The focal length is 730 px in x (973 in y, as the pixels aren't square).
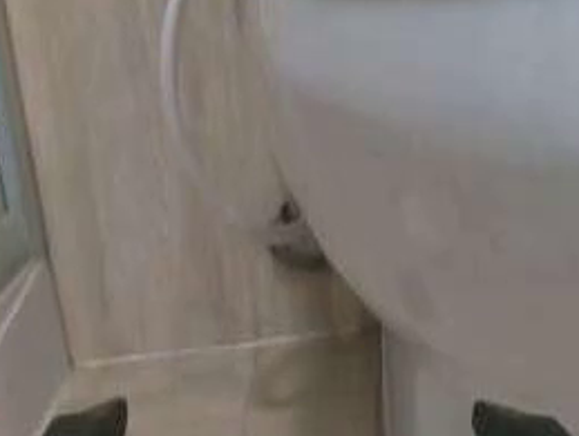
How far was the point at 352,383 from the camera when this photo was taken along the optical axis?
896 mm

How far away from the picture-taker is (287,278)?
0.94 metres

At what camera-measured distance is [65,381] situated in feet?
3.23

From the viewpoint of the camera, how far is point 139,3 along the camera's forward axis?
880 millimetres

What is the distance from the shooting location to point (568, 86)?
0.21m

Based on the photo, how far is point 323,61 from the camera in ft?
0.90

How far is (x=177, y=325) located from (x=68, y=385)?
164 millimetres

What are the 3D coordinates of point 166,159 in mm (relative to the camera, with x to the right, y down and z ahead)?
(-158, -56, 919)

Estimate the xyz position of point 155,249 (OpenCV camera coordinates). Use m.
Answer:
(-0.177, 0.030, 0.945)

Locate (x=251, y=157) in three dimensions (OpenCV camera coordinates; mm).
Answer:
(-49, -58, 907)

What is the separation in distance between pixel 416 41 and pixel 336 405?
653mm

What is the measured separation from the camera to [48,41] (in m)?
0.90

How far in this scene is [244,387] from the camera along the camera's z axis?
912 millimetres

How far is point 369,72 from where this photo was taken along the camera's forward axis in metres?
0.26
